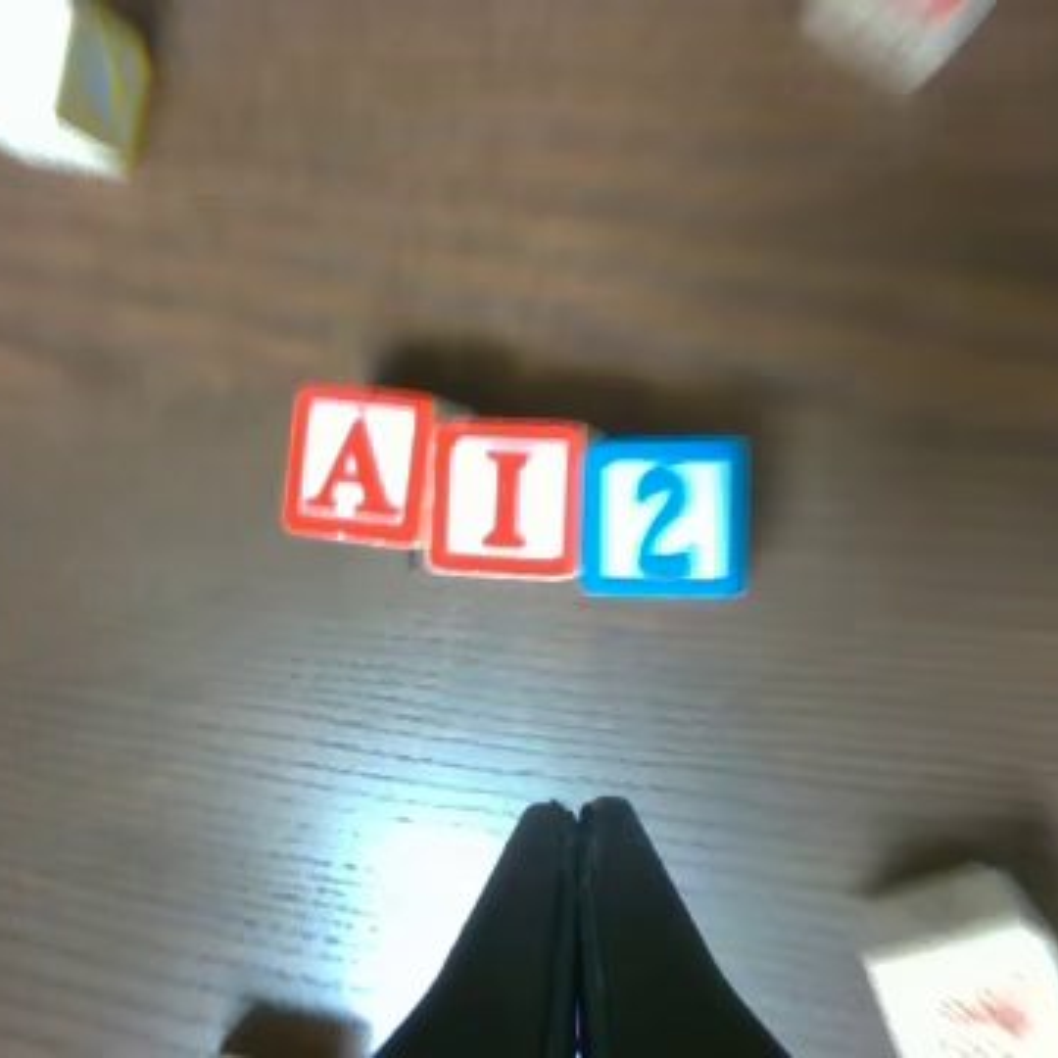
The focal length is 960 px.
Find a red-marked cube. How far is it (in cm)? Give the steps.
Pixel: (360, 427)
Edges: (351, 543), (367, 388)
Apparent size = √((367 − 351)² + (543 − 388)²) = 156 px
Actual size ≈ 3.2 cm
Depth = focal length × actual size / apparent size = 960 × 3.2 / 156 = 19.7 cm
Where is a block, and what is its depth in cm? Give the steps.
Pixel: (668, 483)
Edges: (586, 518), (747, 518)
Apparent size = 747 − 586 = 161 px
Actual size ≈ 3.0 cm
Depth = focal length × actual size / apparent size = 960 × 3.0 / 161 = 17.9 cm
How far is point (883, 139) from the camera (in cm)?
20.4
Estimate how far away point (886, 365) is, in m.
0.203
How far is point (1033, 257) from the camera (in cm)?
19.8
